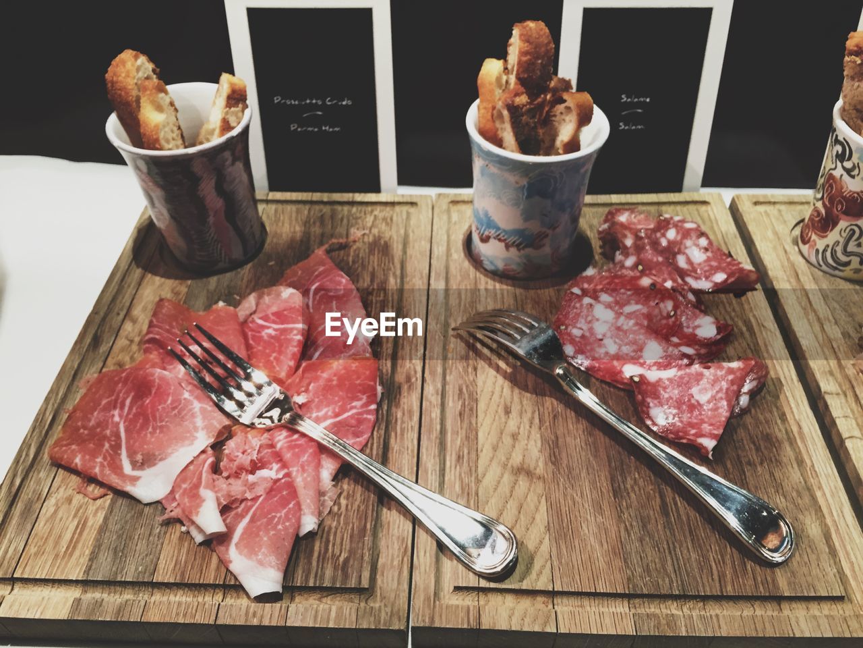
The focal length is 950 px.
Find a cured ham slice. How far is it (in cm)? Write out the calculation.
Pixel: (136, 431)
Endpoints: (48, 450), (221, 414)
Span in pixels = sqrt((221 - 48)**2 + (450 - 414)**2) = 177 px
True span ~ 7.7 cm
Distance from the camera = focal length * true span / span in pixels = 950 * 7.7 / 177 = 41.3 cm
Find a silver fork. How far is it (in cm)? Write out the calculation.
Pixel: (422, 503)
Endpoints: (179, 342), (512, 565)
Span in pixels = sqrt((512 - 179)**2 + (565 - 342)**2) = 401 px
True span ~ 16.7 cm
Distance from the camera = focal length * true span / span in pixels = 950 * 16.7 / 401 = 39.6 cm
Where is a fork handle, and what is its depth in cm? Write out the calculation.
Pixel: (702, 483)
Endpoints: (554, 370), (791, 551)
Span in pixels = sqrt((791 - 554)**2 + (551 - 370)**2) = 298 px
True span ~ 12.1 cm
Distance from the camera = focal length * true span / span in pixels = 950 * 12.1 / 298 = 38.6 cm
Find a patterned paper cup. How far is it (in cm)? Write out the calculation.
Pixel: (199, 187)
Endpoints: (169, 86), (230, 268)
Span in pixels = sqrt((230 - 169)**2 + (268 - 86)**2) = 192 px
True span ~ 9.6 cm
Distance from the camera = focal length * true span / span in pixels = 950 * 9.6 / 192 = 47.5 cm
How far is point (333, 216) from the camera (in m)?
0.54
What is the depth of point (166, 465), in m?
0.41
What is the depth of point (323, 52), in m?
0.51
